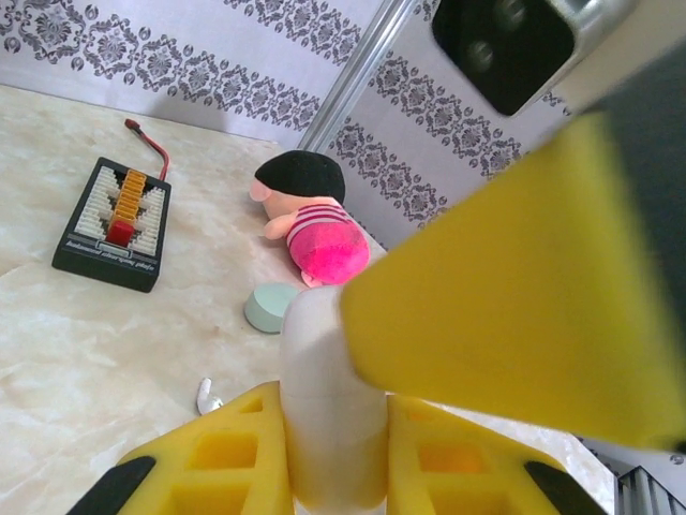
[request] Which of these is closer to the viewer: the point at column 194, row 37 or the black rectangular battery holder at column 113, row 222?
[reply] black rectangular battery holder at column 113, row 222
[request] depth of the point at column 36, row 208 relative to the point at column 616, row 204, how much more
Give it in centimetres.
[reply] 27.8
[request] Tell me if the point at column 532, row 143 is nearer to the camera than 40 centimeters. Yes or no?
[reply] No.
